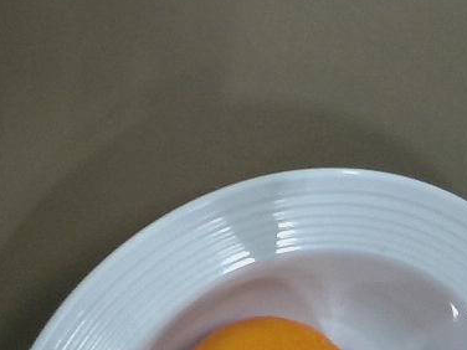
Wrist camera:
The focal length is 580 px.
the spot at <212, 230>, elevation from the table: 0.03 metres
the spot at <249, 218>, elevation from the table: 0.03 metres
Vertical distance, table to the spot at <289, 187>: 0.04 metres
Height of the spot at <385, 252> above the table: 0.03 metres
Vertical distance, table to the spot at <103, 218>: 0.00 metres
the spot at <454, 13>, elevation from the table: 0.00 metres
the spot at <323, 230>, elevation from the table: 0.03 metres
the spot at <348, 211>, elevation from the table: 0.03 metres
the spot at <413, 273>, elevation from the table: 0.03 metres
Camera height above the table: 0.21 metres
